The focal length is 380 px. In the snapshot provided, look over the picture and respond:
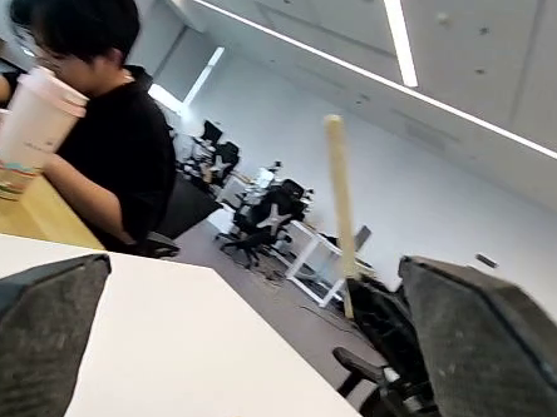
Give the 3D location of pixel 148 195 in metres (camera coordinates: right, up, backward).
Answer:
(-0.300, 0.029, -0.854)

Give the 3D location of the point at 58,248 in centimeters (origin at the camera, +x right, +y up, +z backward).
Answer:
(-29.6, -5.4, -48.5)

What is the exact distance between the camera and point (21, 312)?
57 millimetres

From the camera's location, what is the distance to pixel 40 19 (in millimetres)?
744

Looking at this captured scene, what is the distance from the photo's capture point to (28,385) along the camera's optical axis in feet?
0.191

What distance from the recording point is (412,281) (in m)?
0.092

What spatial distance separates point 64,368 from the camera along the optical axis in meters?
0.071

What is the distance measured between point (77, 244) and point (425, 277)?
0.567 m

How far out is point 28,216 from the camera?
1.737 ft

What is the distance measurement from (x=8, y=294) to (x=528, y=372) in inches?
3.12

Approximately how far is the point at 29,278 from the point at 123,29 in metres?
0.899

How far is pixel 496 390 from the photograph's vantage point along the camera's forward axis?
0.062 meters

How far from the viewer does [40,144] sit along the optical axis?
1.754 feet

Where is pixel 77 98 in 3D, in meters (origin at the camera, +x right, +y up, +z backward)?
(-0.288, 0.158, -0.531)

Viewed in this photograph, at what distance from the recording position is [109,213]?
2.569ft
